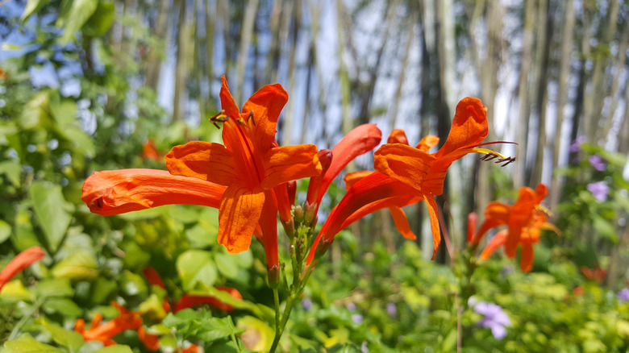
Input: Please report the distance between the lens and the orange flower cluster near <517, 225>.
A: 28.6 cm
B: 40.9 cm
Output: A
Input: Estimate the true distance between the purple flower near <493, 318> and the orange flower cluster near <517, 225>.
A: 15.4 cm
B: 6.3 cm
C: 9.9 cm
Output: C
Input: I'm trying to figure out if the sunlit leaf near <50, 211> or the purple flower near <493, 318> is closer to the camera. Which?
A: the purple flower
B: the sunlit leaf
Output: B
